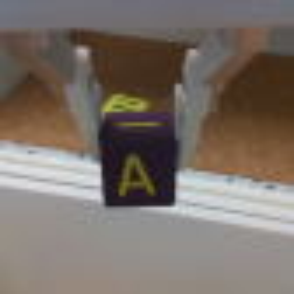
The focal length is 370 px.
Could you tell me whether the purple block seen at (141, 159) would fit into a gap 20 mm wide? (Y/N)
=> N
